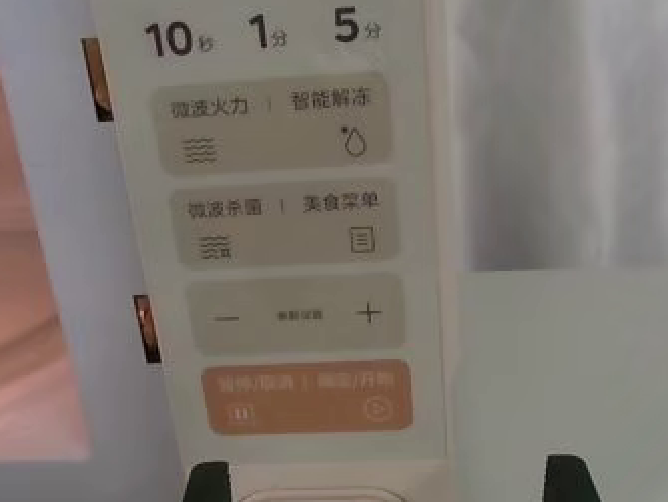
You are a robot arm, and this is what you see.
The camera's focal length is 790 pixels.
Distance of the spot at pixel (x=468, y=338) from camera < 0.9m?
yes
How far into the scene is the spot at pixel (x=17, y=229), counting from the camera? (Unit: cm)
48.0
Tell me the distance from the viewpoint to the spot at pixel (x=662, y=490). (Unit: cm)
30.4
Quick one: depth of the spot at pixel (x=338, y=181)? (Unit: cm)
19.8
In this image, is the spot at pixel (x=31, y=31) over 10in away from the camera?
no
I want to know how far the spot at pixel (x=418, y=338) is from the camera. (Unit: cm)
21.5
